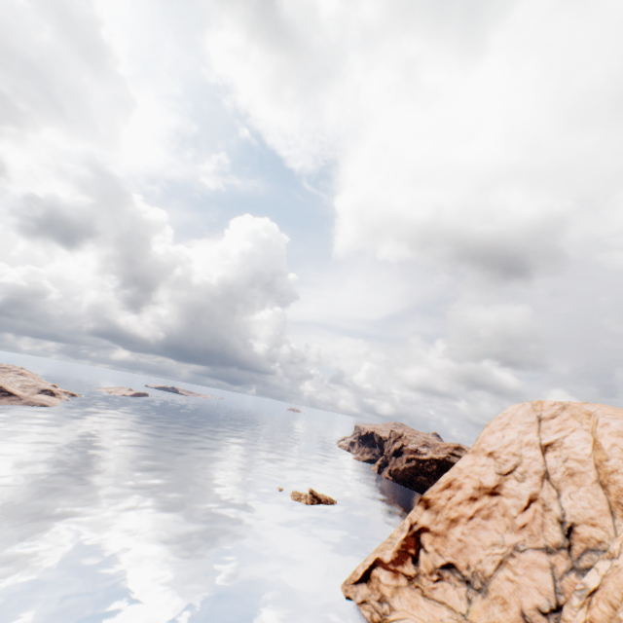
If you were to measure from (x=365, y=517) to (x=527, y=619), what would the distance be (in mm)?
40318

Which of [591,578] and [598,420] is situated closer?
[591,578]

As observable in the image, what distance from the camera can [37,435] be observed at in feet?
250

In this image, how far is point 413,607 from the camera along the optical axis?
1366 inches

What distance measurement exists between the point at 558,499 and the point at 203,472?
6738cm

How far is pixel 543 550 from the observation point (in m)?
31.0

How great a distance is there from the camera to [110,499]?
165 ft

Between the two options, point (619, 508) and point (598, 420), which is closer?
point (619, 508)

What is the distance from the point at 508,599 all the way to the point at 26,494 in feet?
211

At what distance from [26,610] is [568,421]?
5861 cm

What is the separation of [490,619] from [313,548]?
24.8m

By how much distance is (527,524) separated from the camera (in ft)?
112

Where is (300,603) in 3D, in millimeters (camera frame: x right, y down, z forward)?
(-1252, 32612, 34844)

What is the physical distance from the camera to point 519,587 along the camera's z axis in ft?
98.9

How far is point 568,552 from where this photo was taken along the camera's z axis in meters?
29.3

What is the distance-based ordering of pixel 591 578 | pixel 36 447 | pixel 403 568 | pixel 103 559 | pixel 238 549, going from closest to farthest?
pixel 591 578, pixel 103 559, pixel 403 568, pixel 238 549, pixel 36 447

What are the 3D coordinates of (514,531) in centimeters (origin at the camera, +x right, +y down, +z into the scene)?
(2254, 2438, 3459)

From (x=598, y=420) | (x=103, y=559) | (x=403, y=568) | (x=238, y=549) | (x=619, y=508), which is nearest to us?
(x=619, y=508)

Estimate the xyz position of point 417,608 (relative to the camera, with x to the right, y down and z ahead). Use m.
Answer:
(11.75, 33.09, 34.66)

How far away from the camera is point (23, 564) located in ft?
107

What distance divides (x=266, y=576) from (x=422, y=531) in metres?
21.4

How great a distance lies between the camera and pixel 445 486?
4466 centimetres

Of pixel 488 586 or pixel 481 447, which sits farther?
pixel 481 447
